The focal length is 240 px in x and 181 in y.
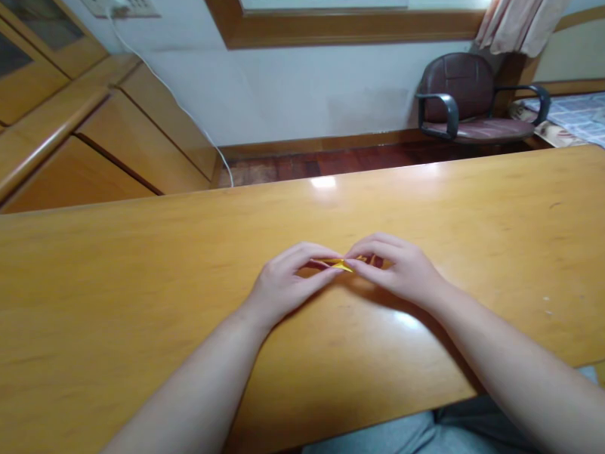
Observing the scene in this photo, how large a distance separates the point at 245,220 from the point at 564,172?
661mm

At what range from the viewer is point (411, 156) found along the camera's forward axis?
5.286 ft

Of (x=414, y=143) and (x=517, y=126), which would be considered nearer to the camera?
(x=517, y=126)

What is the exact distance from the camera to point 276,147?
1.77 m

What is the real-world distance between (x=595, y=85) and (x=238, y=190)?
92.04 inches

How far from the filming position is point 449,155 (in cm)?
164.4

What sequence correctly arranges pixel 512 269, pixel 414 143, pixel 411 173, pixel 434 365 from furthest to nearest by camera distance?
1. pixel 414 143
2. pixel 411 173
3. pixel 512 269
4. pixel 434 365

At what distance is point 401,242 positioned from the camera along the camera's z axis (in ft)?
0.87

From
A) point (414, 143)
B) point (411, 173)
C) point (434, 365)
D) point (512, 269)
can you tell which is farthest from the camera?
point (414, 143)

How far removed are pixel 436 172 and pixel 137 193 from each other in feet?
3.25

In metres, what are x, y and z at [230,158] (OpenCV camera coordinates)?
(-0.464, -0.638, 1.861)

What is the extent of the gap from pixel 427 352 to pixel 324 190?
39.0 centimetres

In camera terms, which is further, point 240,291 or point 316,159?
point 316,159

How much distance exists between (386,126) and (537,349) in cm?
178.0

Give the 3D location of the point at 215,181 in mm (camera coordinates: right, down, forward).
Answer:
(-513, -374, 1696)

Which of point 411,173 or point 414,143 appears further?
point 414,143

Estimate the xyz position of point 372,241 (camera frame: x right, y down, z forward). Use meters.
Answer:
(0.083, 0.023, 0.273)

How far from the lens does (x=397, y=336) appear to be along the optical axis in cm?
27.1

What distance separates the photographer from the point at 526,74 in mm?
1035

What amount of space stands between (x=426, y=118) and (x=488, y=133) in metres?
0.40

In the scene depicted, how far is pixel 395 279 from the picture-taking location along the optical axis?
0.792 feet

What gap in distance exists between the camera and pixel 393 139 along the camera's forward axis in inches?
62.95

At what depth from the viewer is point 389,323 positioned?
0.28m
